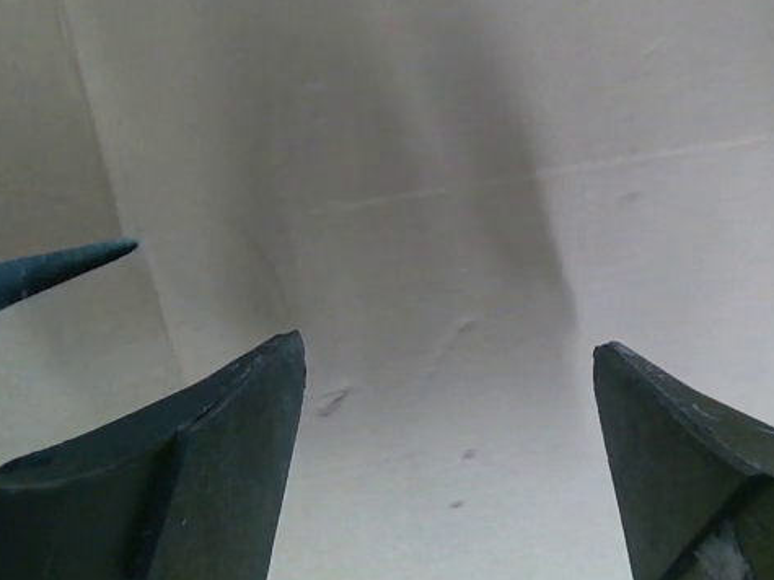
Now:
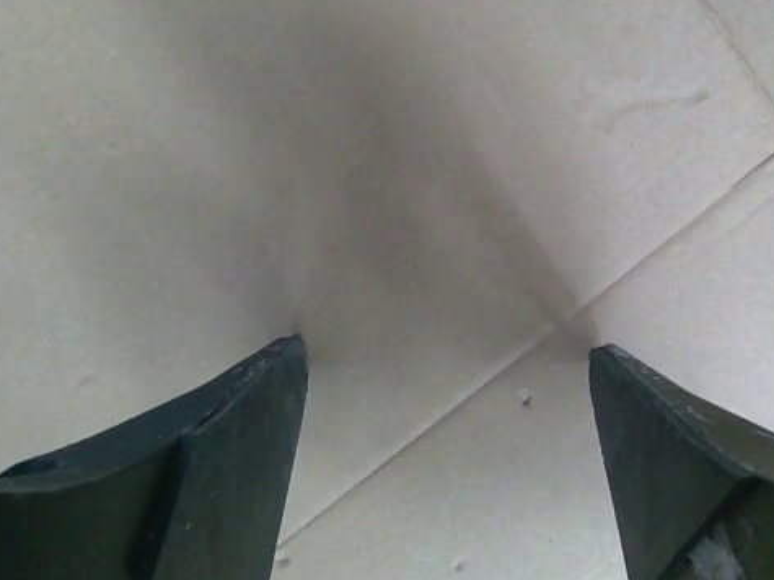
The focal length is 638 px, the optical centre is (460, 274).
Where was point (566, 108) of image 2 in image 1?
out of view
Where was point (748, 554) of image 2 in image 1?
on the gripper
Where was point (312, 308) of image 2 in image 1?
[537, 229]
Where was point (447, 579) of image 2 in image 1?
[532, 505]
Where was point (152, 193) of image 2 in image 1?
[455, 79]
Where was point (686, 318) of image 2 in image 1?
out of view
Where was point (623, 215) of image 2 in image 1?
out of view
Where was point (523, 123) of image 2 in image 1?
[759, 139]
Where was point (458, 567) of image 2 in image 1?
[546, 497]
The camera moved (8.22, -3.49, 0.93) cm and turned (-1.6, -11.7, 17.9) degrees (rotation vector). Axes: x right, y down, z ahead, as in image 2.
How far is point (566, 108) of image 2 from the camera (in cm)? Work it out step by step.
In image 1: out of view, so can't triangulate
Depth ≈ 13.9 cm
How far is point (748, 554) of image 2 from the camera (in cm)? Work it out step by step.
In image 1: it moves with the camera, so can't triangulate
Depth ≈ 7.0 cm
